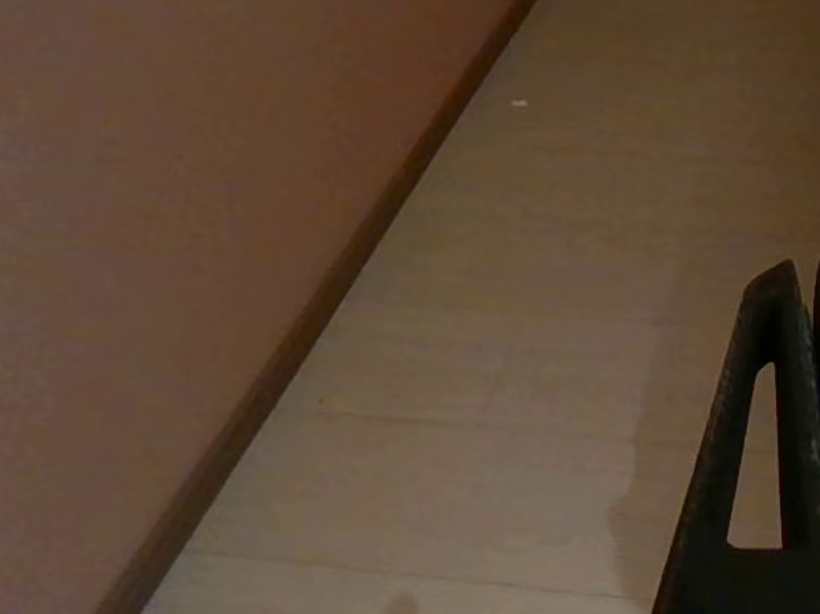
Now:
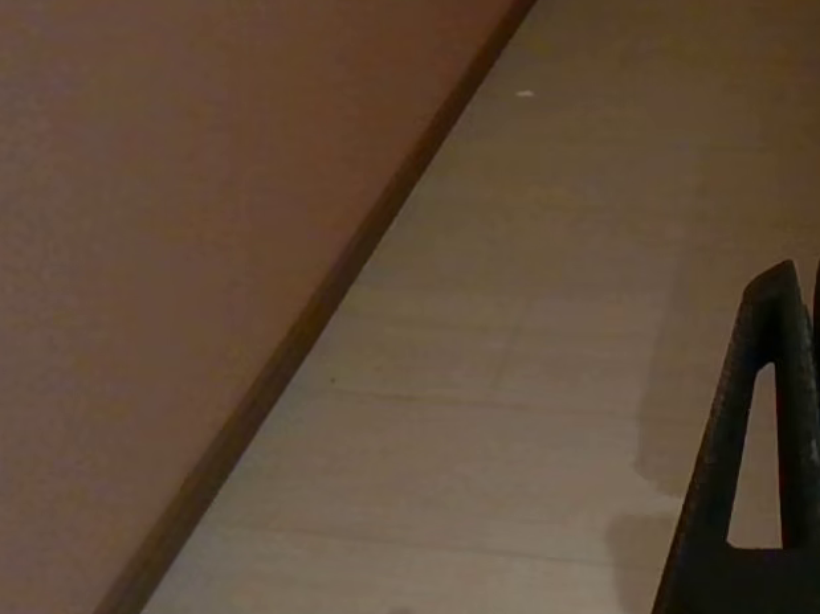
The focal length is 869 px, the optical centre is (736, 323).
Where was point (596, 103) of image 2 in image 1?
[593, 114]
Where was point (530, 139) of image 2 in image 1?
[526, 151]
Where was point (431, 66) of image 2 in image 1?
[425, 76]
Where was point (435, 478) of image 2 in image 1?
[425, 503]
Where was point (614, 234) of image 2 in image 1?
[610, 250]
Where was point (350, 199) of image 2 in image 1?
[341, 213]
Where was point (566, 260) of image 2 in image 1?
[561, 275]
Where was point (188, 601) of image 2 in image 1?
out of view
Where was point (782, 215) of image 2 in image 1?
[782, 229]
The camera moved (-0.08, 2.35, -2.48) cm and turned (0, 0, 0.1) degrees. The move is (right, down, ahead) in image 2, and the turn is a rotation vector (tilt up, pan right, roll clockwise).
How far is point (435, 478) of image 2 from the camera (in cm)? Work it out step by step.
Match in image 1: (425, 503)
Lens distortion: small
With the camera's turn undone = (425, 503) rotated by (0, 0, -0.1) degrees = (425, 504)
Parallax in y = 504 - 478 = 26 px
Pixels from centre = 504 - 323 = 181 px
Depth = (focal length · move down - pixels from centre · move ahead) / parallax = (869 · 2.35 - 181 · (-2.48)) / 26 = (2042.15 - (-448.88)) / 26 = 2491.03 / 26 = 95.8 cm
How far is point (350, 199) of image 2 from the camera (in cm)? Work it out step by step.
Match in image 1: (341, 213)
Lens distortion: small
With the camera's turn undone = (341, 213) rotated by (0, 0, -0.1) degrees = (341, 214)
Parallax in y = 214 - 199 = 15 px
Pixels from centre = 214 - 323 = -109 px
Depth = (focal length · move down - pixels from centre · move ahead) / parallax = (869 · 2.35 - (-109) · (-2.48)) / 15 = (2042.15 - 270.32) / 15 = 1771.83 / 15 = 118.1 cm
